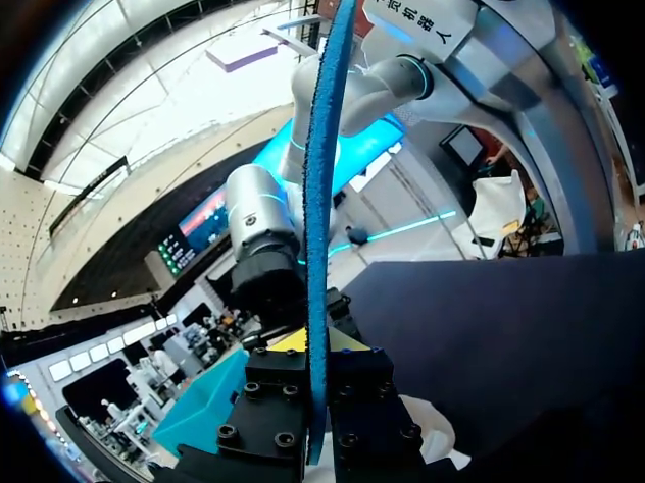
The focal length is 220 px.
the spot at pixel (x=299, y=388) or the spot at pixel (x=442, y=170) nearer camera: the spot at pixel (x=299, y=388)
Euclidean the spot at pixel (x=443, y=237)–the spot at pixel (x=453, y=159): 5 feet
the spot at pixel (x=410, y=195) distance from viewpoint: 12 feet
